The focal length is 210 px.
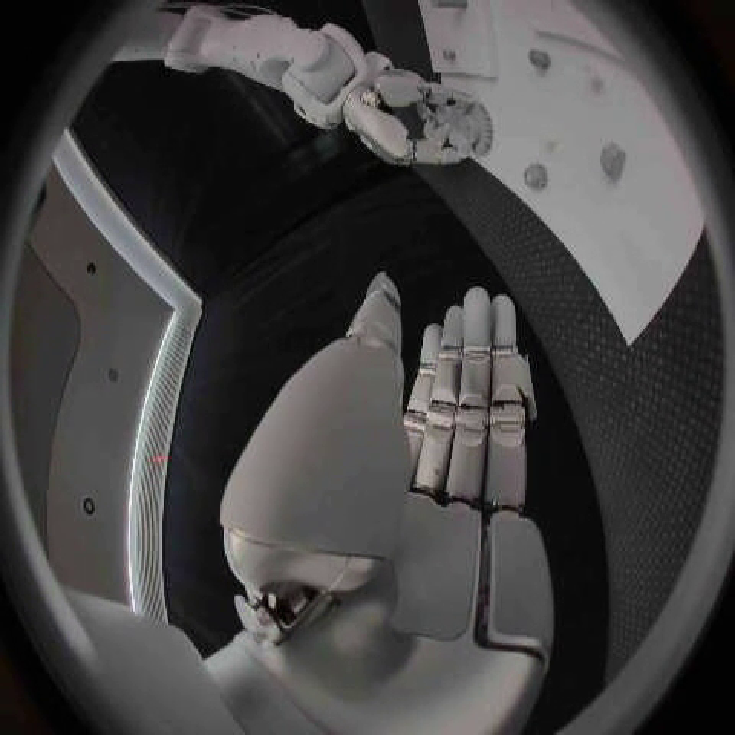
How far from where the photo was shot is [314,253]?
1.063 metres

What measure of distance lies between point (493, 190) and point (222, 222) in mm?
1547

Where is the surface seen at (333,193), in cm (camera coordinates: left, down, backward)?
(24.6, -89.6, -115.4)

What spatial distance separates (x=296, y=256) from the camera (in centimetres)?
112.8

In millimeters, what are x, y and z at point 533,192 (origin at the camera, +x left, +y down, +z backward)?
(-186, -161, -162)

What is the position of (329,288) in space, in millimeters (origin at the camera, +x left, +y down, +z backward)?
(185, -283, -898)

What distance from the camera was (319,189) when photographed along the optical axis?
43.76 inches

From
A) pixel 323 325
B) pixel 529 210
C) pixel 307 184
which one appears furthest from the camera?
pixel 307 184

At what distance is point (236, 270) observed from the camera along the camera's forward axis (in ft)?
4.476

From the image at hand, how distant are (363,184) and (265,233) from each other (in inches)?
28.42

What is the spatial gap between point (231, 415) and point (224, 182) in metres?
1.101

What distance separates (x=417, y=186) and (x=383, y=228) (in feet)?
1.195

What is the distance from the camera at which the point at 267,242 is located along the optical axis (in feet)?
4.231

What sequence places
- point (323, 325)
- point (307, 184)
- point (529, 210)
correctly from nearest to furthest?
point (529, 210)
point (323, 325)
point (307, 184)

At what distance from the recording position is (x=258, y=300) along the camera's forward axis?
1107 mm

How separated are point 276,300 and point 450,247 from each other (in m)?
0.880

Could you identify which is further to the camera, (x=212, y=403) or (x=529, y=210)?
(x=212, y=403)

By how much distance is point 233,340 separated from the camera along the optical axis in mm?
1049

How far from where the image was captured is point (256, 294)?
1140mm

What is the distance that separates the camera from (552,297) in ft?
0.653

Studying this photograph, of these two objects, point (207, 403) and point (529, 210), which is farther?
point (207, 403)

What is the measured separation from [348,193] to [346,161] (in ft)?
0.592

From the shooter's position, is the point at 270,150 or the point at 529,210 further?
the point at 270,150
